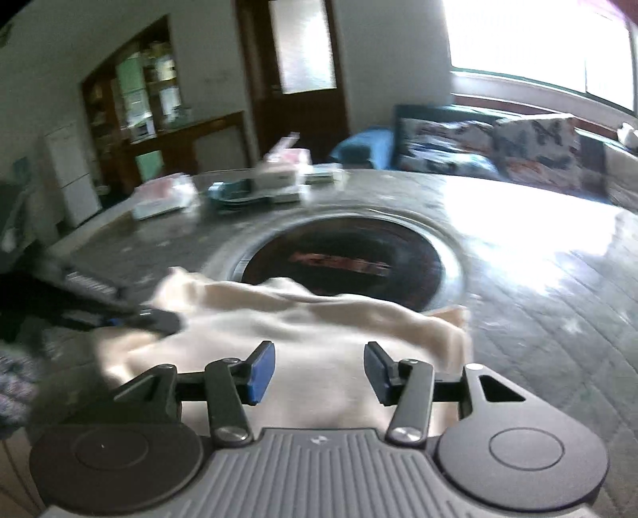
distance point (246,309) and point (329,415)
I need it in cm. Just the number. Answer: 13.8
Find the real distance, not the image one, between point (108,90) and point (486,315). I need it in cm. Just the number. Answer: 488.1
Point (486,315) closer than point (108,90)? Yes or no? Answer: yes
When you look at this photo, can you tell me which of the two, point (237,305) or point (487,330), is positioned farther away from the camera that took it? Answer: point (237,305)
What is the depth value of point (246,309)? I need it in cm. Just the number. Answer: 25.3
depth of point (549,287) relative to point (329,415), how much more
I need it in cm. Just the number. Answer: 9.4
